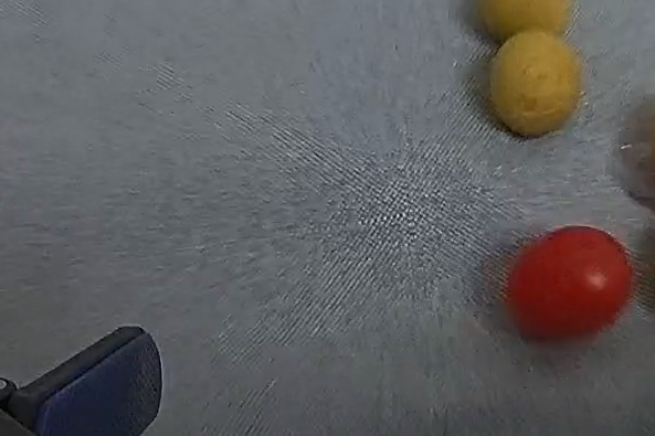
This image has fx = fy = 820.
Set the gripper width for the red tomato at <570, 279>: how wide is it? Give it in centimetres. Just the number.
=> 3.1
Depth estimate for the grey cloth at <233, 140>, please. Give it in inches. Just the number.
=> 8.8
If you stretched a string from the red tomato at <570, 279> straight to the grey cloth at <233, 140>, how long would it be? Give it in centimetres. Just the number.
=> 9.9
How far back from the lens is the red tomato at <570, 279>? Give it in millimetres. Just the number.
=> 191
